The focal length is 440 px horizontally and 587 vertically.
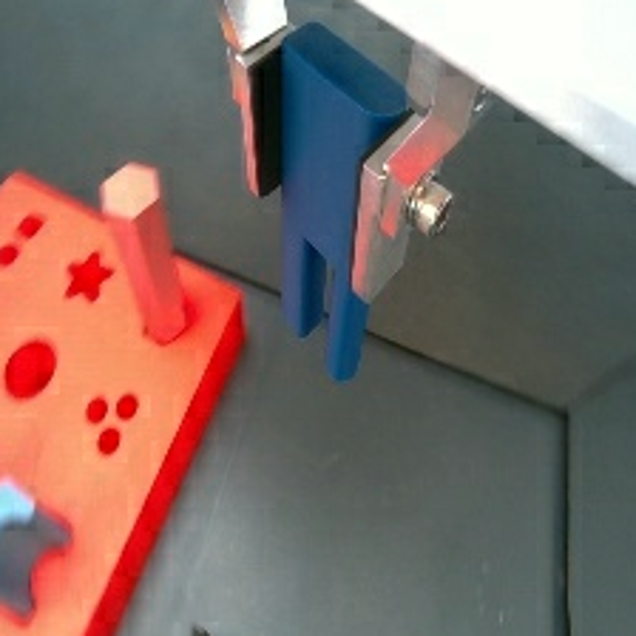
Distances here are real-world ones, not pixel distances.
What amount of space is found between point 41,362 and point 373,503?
0.850 feet

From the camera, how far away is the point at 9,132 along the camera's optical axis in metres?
0.416

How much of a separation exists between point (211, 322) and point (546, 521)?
27.6 cm

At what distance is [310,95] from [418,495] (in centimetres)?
27.4

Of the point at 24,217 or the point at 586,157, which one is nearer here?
the point at 586,157

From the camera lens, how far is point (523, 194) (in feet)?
1.128

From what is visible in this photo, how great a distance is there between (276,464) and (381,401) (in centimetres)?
9.5

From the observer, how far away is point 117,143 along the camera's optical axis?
39.9 centimetres

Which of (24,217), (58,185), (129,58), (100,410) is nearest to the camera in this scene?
(100,410)

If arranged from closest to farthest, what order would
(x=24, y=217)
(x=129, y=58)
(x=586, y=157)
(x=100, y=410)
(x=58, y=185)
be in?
(x=100, y=410), (x=586, y=157), (x=24, y=217), (x=129, y=58), (x=58, y=185)

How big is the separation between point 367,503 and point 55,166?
0.371m

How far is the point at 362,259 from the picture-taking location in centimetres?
12.6

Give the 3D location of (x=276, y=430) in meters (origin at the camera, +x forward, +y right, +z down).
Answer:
(0.352, -0.033, 0.066)

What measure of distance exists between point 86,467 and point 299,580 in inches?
6.02

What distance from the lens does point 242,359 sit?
0.375 m

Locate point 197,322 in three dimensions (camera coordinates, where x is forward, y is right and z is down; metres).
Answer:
(0.329, -0.090, 0.002)

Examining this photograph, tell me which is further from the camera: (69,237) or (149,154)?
(149,154)

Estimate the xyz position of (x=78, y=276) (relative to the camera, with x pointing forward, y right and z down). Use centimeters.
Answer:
(33.7, -18.8, -2.4)

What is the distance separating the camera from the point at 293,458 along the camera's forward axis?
1.127ft

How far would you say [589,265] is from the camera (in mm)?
344

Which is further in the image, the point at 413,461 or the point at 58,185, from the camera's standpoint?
the point at 58,185

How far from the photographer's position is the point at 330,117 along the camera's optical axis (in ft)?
0.395

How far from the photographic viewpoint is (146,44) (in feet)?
1.237
